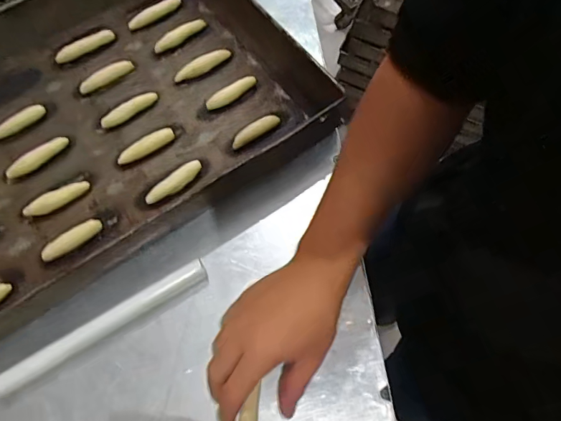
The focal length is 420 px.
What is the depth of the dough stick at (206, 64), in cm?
54.4
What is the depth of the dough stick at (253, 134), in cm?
50.2
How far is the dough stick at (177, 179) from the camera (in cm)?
47.3
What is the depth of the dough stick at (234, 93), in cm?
52.1
